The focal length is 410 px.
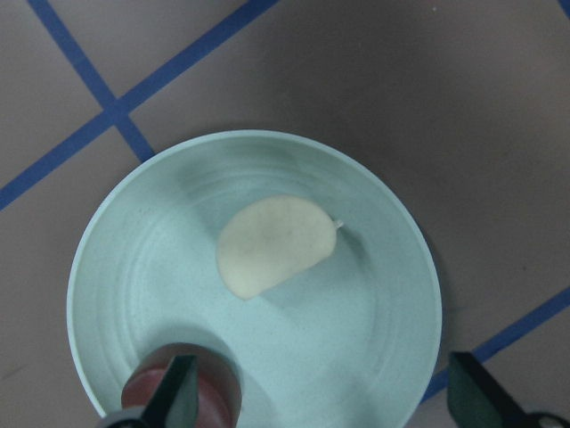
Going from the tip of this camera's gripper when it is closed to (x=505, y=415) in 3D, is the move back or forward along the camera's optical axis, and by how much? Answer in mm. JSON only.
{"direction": "back", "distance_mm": 51}

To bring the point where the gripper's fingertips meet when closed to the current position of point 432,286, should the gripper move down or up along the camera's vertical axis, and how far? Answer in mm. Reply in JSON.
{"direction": "up", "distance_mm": 20}

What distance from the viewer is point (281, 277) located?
0.662ft

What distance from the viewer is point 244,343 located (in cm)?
24.3

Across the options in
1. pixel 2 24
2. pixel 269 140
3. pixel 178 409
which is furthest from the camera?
pixel 2 24

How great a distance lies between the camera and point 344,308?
9.46 inches

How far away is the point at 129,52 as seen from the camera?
232 mm

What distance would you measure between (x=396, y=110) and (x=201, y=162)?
4.43 inches

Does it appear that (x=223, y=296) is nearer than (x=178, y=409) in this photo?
No

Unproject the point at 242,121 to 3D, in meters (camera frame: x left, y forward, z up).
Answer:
(0.026, 0.234, 0.052)

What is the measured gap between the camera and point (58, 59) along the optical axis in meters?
0.23

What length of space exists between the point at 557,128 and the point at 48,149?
29.1cm

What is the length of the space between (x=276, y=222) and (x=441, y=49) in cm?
13.5

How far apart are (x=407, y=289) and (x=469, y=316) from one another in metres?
0.05

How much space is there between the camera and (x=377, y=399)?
236mm

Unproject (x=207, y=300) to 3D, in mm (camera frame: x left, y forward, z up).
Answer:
(47, 241, -51)

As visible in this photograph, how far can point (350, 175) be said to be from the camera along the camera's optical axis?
0.710 ft

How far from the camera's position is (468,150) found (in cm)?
23.4

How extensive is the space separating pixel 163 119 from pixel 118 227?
66mm

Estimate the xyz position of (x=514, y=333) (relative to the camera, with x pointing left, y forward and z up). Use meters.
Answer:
(-0.133, 0.243, -0.071)

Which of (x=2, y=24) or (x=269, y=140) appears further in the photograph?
(x=2, y=24)

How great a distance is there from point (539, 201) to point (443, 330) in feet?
0.30

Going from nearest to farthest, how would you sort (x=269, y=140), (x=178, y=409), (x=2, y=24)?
(x=178, y=409) → (x=269, y=140) → (x=2, y=24)

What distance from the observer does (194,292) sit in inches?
9.47

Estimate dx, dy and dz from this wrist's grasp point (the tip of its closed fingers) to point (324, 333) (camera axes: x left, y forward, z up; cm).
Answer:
(-0.9, 8.1, -1.2)

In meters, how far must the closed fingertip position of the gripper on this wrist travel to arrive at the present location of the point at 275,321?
0.08

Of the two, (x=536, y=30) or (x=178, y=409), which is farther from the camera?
(x=536, y=30)
